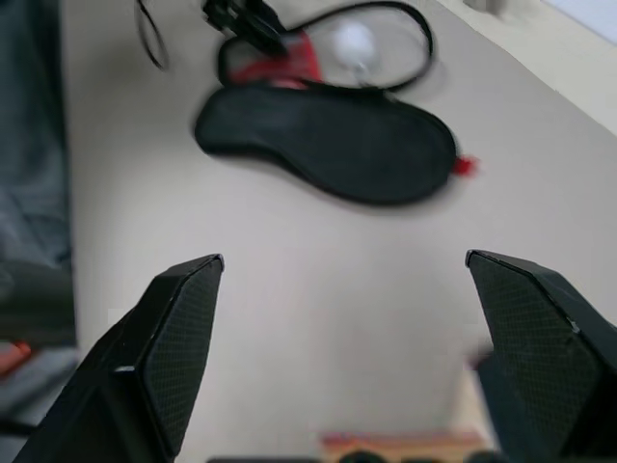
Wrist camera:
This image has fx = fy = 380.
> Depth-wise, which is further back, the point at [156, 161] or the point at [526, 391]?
point at [156, 161]
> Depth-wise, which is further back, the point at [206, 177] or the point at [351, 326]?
point at [206, 177]
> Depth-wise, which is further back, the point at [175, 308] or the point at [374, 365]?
point at [374, 365]
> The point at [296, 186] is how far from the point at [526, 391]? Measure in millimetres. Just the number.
238
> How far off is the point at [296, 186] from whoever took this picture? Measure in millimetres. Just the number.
300
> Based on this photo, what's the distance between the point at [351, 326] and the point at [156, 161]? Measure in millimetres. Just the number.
202
